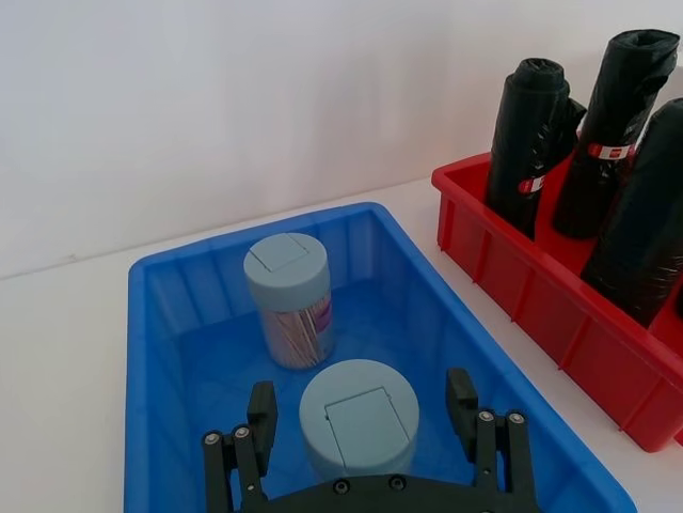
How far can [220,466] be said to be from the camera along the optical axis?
147 mm

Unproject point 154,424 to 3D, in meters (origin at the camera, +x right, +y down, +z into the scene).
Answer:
(-0.085, 0.078, 0.188)

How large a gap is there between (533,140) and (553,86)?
0.033 meters

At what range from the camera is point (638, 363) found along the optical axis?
21.8 centimetres

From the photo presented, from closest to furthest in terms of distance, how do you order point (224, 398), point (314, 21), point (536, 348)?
point (224, 398) < point (536, 348) < point (314, 21)

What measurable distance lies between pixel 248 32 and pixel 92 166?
0.531 ft

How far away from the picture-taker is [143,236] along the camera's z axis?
15.10 inches

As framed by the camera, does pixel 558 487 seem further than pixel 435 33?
No

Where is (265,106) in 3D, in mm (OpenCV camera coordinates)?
(-67, -123, 360)

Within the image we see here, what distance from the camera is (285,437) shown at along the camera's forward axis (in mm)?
248

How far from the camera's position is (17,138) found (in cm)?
30.1

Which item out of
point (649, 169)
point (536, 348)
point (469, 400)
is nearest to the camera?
point (469, 400)

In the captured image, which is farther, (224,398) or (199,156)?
(199,156)

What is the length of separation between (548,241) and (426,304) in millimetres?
186

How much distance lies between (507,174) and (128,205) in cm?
30.7

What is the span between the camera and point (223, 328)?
0.309m

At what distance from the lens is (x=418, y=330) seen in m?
0.274

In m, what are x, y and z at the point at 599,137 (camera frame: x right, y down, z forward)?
(0.191, -0.084, 0.311)

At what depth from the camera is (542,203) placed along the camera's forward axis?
0.402 meters

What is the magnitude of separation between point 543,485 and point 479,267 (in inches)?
6.74

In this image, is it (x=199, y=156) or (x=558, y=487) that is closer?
(x=558, y=487)

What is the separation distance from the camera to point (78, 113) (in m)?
0.307

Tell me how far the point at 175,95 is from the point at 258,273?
183 millimetres
